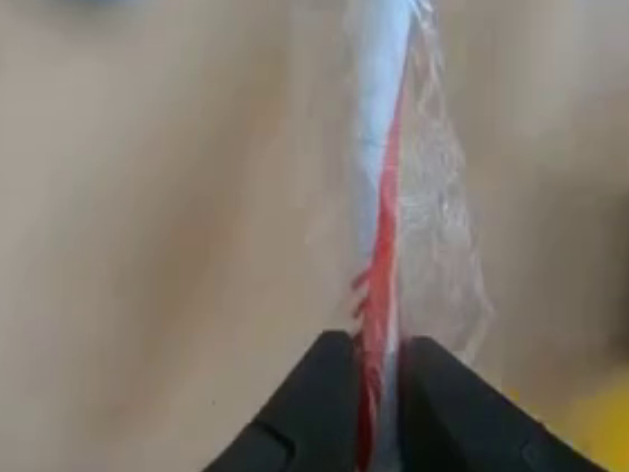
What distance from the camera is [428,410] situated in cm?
8.1

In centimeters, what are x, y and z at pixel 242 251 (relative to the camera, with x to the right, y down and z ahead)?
(-2.1, 0.5, 21.5)

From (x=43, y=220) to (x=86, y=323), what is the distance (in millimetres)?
29

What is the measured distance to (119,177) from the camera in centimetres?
20.4

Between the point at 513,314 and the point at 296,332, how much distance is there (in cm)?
8.7

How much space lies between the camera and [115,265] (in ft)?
0.641

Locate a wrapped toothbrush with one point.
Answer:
[381,168]

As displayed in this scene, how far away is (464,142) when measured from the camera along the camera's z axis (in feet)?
0.893

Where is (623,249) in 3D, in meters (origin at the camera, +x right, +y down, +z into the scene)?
(0.127, 0.005, 0.296)

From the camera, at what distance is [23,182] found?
7.51 inches

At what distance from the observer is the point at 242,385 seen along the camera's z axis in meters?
0.202

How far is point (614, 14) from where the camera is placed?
347 mm

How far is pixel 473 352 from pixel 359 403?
0.552ft

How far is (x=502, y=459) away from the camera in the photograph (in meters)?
0.068

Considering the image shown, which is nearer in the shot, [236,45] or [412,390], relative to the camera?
[412,390]

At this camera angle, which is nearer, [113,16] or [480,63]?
[113,16]
